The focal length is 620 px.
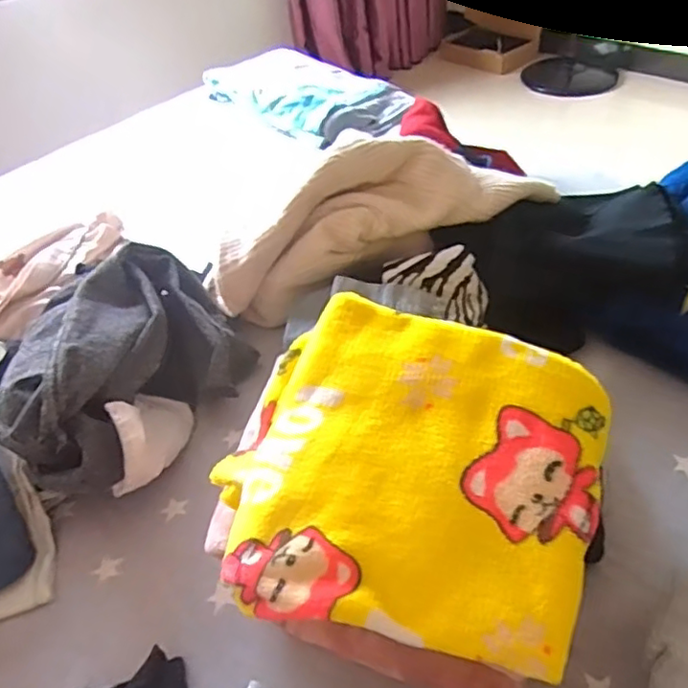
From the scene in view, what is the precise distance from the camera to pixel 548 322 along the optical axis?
2.686ft

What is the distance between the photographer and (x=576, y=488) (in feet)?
1.588

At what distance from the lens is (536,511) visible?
46.7 cm

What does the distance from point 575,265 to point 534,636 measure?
484 mm

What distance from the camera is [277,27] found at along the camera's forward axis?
2630 mm

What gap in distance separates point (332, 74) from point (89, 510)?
3.893 ft

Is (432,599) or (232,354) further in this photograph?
(232,354)

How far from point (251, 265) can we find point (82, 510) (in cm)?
36.7

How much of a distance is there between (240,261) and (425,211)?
25.4 cm

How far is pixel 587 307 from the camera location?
2.553 ft

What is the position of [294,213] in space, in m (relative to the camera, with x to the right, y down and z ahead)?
(-0.064, -0.170, 0.803)

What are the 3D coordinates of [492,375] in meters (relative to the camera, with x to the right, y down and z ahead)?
(0.127, 0.027, 0.528)

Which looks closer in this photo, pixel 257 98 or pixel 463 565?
pixel 463 565

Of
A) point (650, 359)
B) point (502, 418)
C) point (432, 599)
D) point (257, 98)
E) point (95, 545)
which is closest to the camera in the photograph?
point (432, 599)

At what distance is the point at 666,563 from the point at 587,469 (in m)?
0.183

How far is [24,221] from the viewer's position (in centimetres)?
138.9

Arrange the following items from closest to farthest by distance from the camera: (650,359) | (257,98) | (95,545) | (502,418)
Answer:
(502,418), (95,545), (650,359), (257,98)

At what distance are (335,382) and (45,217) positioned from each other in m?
1.116

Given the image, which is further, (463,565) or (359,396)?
(359,396)

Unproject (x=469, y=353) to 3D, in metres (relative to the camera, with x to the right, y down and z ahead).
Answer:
(0.110, 0.008, 0.543)

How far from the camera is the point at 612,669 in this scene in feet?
1.777

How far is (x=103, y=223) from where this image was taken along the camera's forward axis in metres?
1.089

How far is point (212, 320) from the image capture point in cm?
82.8
